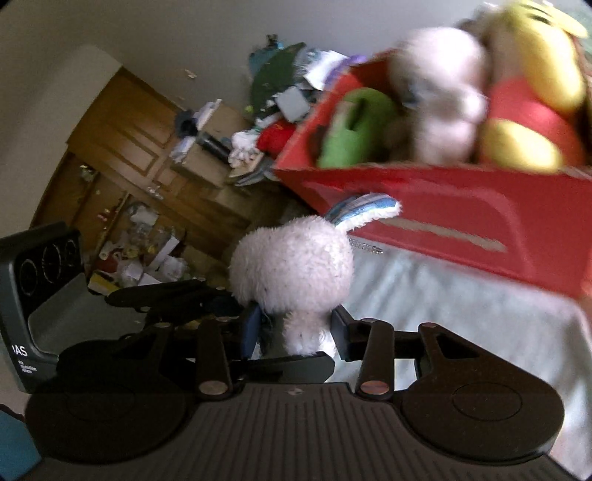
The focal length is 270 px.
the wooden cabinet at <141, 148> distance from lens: 209.4 cm
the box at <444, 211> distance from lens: 15.1 cm
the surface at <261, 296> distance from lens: 13.0 cm
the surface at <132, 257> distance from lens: 214.4 cm
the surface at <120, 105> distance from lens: 185.8 cm
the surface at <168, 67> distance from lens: 142.7 cm
